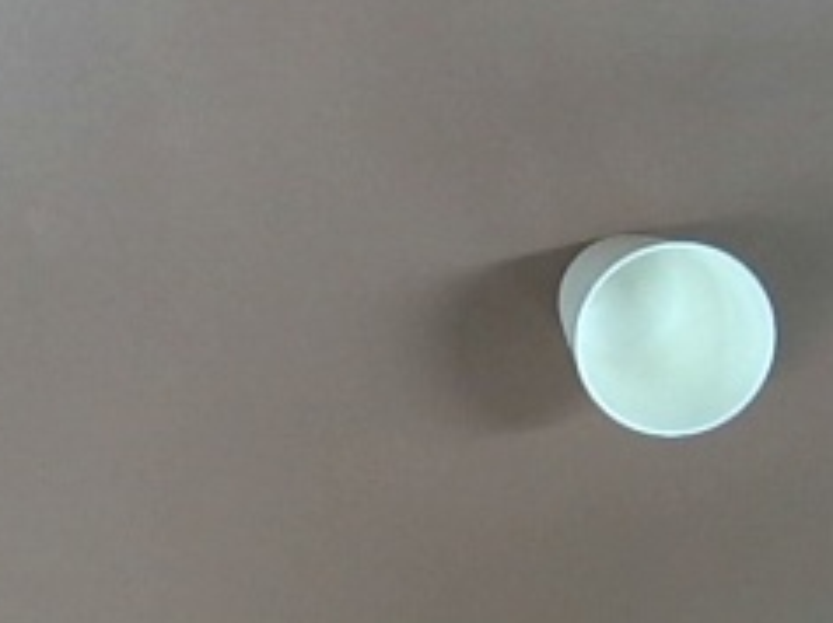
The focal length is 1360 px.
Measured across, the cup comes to 0.082 m.
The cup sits 0.553 m from the camera.
